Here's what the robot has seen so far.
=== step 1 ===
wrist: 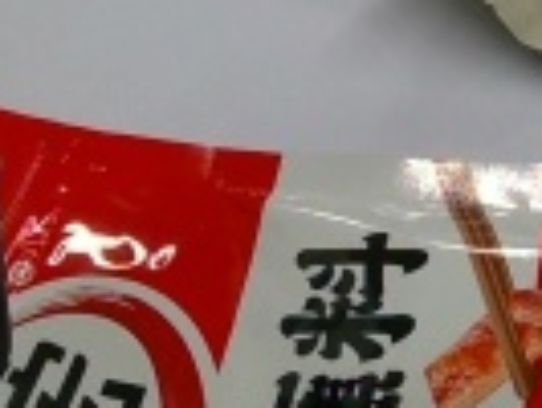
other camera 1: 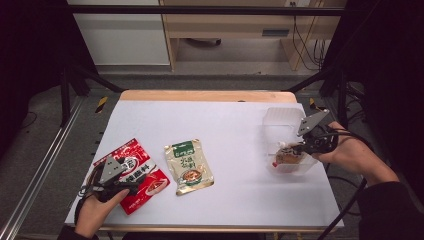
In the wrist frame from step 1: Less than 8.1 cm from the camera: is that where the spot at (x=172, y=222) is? no
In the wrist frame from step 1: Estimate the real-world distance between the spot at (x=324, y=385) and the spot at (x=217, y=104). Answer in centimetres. 8.5
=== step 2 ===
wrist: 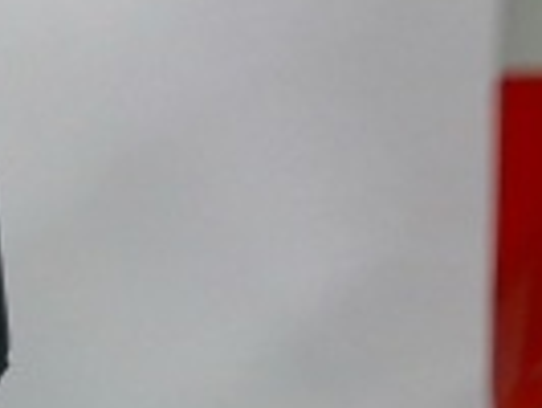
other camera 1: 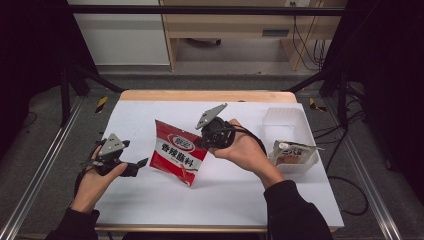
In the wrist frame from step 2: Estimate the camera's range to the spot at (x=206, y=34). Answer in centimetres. 26.6
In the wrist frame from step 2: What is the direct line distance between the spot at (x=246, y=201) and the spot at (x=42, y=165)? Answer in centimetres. 5.9
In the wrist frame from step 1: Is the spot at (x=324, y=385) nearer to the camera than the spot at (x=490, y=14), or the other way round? spot at (x=324, y=385)
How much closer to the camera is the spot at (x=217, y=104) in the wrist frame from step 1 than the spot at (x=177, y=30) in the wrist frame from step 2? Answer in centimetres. 4.8
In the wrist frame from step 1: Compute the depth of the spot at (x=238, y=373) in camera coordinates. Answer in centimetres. 17.0
